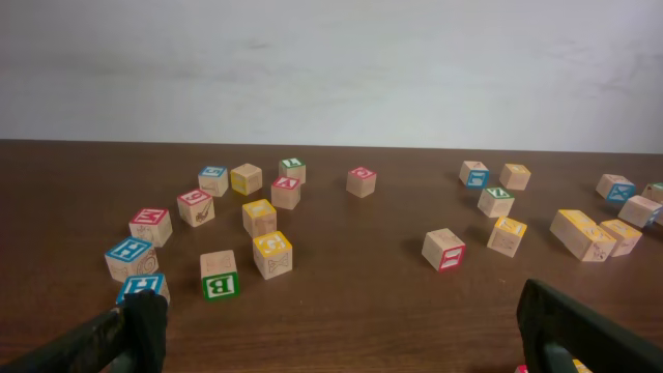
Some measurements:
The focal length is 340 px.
### Estimate the straight-line distance from the gripper tips to the wooden cube at pixel x=220, y=276. Roughly is fine.
Around 226 mm.

### Looking down from my wrist, is the block at pixel x=442, y=250 off to my left?
No.

